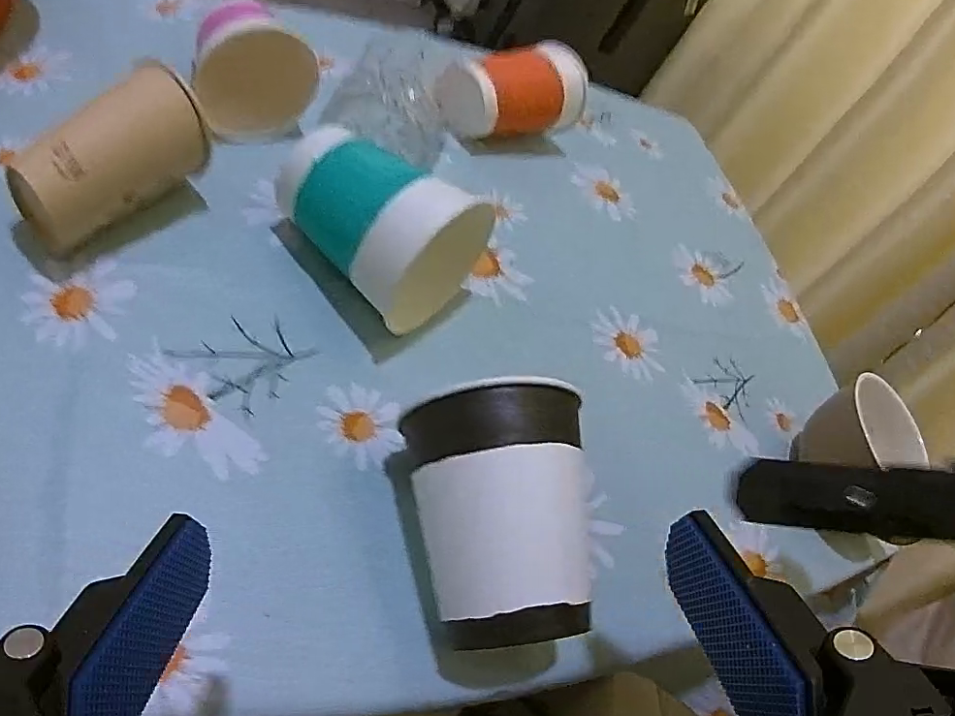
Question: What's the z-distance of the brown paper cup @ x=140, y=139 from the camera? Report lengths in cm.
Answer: around 23.3 centimetres

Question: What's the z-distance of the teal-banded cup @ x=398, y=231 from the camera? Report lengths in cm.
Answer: around 24.7 centimetres

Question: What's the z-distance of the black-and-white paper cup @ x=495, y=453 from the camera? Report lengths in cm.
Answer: around 20.0 centimetres

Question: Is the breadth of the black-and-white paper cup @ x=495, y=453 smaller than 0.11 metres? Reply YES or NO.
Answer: YES

